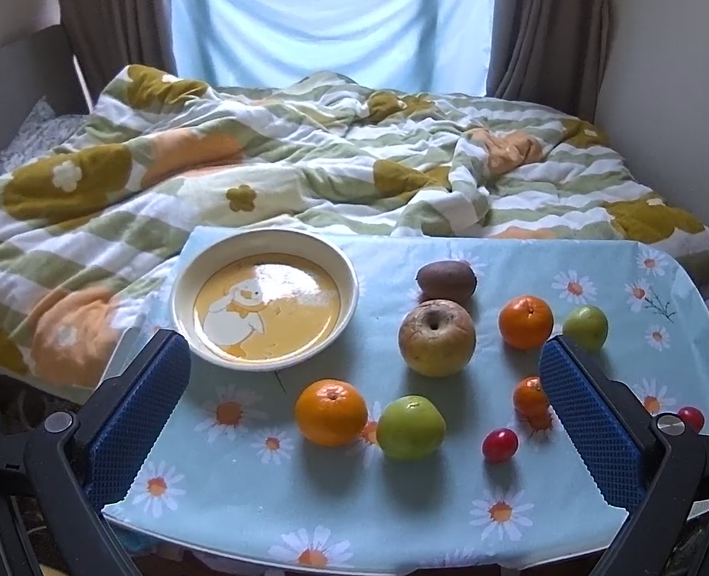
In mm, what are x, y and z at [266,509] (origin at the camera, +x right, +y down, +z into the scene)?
(-71, 185, 303)

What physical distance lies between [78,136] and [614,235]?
1349 millimetres

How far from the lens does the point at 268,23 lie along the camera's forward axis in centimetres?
136.1

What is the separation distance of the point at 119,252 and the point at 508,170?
95.0 cm

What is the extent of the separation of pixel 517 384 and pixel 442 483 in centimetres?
11.6

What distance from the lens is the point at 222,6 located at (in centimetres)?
129.7

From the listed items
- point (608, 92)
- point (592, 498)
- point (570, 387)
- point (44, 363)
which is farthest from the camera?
point (608, 92)

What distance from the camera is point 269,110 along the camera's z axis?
1.015 metres

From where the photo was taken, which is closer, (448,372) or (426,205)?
(448,372)

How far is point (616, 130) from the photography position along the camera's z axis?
1221 mm

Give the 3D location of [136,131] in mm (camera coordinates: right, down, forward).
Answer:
(-603, -401, 967)

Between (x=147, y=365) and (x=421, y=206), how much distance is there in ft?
2.289

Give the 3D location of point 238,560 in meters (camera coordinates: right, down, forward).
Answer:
(-0.091, 0.220, 0.269)

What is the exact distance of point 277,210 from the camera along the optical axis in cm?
87.2

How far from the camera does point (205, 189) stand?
843 millimetres

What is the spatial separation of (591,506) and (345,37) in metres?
1.648

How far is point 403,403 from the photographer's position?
32.5 cm

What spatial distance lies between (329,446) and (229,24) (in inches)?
63.49

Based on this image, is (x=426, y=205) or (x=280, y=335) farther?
(x=426, y=205)

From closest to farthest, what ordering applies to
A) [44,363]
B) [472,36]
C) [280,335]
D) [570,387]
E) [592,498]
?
[570,387] < [592,498] < [280,335] < [44,363] < [472,36]

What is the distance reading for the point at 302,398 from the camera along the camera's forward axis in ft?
1.097

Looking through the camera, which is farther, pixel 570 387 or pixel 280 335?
pixel 280 335

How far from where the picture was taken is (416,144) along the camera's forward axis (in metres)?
1.093
